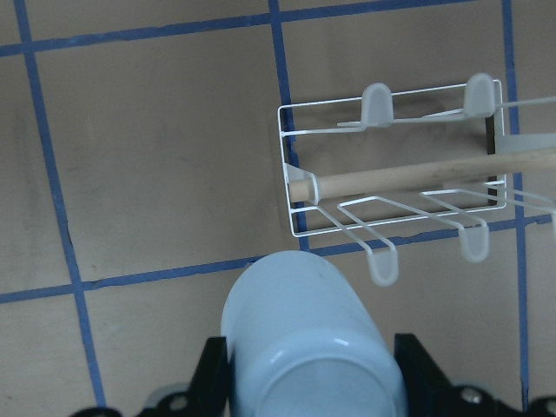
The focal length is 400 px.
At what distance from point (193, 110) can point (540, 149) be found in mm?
298

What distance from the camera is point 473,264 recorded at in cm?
44.8

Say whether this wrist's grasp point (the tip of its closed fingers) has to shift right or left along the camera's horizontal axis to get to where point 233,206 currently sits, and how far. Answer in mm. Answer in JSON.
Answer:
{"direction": "left", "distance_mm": 60}

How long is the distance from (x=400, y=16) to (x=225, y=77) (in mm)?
185

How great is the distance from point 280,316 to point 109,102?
1.088 ft

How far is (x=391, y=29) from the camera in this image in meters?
0.405

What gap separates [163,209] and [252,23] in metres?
0.206

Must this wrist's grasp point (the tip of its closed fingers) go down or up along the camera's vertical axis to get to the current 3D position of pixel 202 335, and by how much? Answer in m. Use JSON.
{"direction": "down", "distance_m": 0.080}

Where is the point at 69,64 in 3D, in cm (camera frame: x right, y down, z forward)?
(-20.3, -13.9, 38.9)

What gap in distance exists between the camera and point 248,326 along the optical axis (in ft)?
0.509

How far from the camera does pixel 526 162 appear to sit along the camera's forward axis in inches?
9.88

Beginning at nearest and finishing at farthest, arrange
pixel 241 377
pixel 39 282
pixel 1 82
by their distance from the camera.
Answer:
pixel 241 377
pixel 1 82
pixel 39 282

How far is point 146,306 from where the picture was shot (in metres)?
0.428

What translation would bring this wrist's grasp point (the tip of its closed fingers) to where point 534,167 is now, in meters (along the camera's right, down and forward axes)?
(0.148, -0.084, 0.093)

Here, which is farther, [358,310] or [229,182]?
[229,182]

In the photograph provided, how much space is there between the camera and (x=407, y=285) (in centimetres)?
44.6

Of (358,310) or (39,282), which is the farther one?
(39,282)

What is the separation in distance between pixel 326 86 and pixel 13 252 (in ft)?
1.181

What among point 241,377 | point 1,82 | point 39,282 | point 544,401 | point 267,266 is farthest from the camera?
point 39,282

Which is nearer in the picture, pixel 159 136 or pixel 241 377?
pixel 241 377

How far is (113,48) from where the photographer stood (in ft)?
1.279

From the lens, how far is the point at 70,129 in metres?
0.397

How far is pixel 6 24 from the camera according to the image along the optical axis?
0.379 meters

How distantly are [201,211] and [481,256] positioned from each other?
26.2 centimetres

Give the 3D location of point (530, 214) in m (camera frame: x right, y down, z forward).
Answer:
(0.276, 0.006, 0.444)

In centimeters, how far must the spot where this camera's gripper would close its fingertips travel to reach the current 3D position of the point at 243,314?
3.1

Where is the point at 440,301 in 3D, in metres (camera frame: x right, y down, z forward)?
(0.179, 0.103, 0.451)
